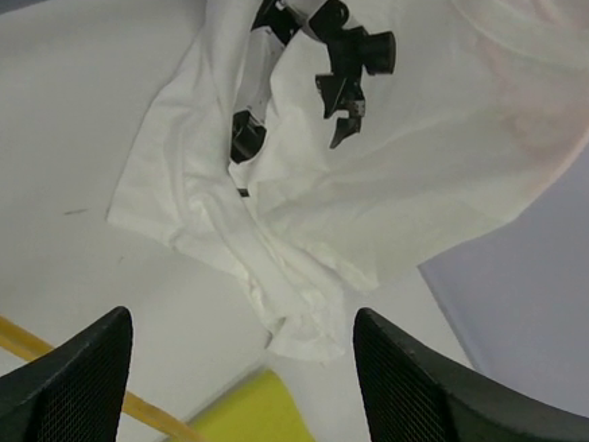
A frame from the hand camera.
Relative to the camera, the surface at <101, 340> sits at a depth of 11.6 centimeters.
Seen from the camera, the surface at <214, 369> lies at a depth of 55.1 centimeters.
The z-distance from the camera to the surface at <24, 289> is 46.1 centimeters.
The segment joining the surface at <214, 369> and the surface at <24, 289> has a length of 20.9 centimeters.
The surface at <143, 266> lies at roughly 53.2 centimeters from the camera.
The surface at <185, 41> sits 62.6 centimeters from the camera.
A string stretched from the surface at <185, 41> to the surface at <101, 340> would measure 56.8 centimeters.
